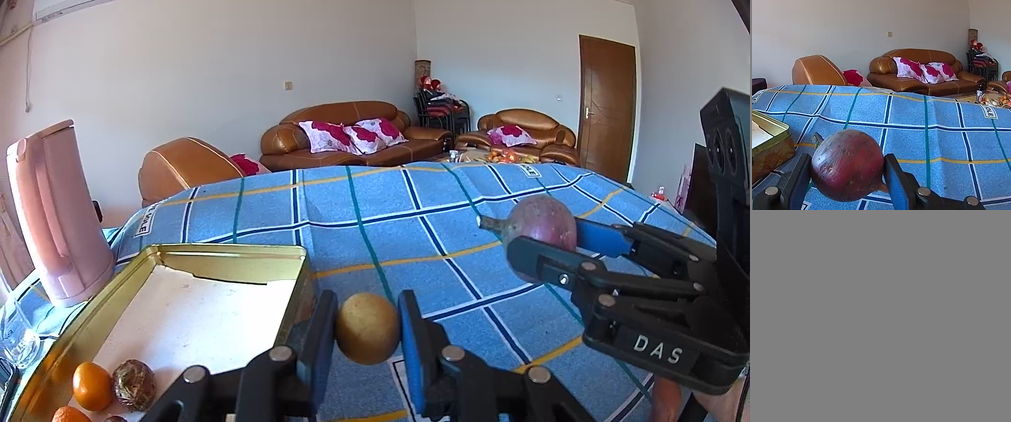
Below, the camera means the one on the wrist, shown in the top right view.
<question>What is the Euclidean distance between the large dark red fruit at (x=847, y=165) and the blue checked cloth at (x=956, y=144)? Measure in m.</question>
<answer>Somewhere around 0.248 metres.</answer>
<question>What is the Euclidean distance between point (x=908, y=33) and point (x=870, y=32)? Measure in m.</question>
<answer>Somewhere around 0.765 metres.</answer>
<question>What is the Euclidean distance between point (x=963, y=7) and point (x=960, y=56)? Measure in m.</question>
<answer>Somewhere around 1.317 metres.</answer>
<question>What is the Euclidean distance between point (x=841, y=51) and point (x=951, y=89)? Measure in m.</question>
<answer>Somewhere around 1.747 metres.</answer>
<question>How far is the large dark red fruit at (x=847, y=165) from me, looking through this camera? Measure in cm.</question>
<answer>About 9.2 centimetres.</answer>
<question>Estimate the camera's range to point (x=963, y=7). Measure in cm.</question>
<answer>Roughly 346.4 centimetres from the viewpoint.</answer>
